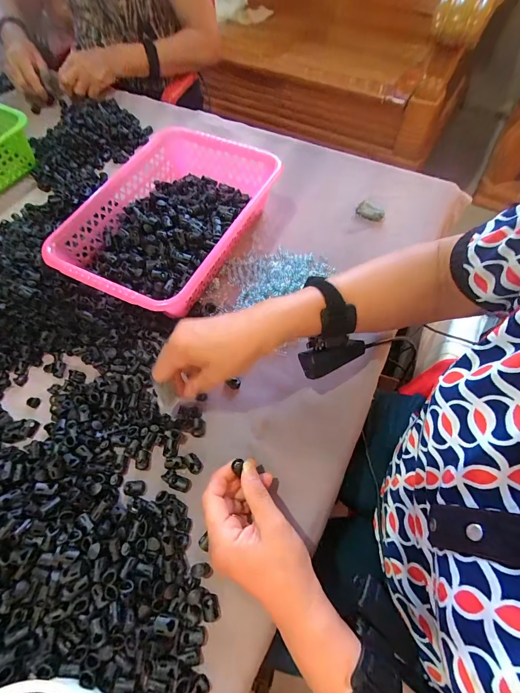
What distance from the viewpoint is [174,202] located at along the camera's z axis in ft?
1.692

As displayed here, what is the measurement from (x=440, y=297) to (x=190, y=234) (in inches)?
12.77

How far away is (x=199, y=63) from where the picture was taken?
0.956 m

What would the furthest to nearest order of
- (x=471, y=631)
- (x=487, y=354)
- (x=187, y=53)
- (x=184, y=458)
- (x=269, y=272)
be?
(x=187, y=53) > (x=269, y=272) > (x=184, y=458) > (x=487, y=354) > (x=471, y=631)

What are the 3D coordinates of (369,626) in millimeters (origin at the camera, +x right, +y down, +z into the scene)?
(92, 235, 271)

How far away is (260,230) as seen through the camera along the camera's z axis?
20.70 inches

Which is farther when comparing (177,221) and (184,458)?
(177,221)

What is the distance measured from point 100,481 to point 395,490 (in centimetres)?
30.5

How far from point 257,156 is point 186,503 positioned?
19.08 inches

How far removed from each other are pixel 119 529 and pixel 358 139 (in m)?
1.488

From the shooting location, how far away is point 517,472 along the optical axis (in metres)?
0.204

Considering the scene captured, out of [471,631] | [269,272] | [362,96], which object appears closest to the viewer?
[471,631]

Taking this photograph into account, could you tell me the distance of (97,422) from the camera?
1.213ft

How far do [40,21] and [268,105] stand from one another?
87.4 cm

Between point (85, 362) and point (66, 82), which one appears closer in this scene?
point (85, 362)

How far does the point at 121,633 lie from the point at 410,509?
27.7cm

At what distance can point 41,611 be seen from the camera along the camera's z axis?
0.950ft

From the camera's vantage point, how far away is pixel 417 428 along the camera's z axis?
326mm

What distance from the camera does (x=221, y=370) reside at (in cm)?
32.0

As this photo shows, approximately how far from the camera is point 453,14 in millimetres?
815

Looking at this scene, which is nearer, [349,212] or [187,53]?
[349,212]

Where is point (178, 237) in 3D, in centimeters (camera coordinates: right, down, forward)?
(-11.3, -15.1, 45.7)

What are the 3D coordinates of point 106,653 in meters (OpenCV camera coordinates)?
(-0.128, 0.258, 0.269)
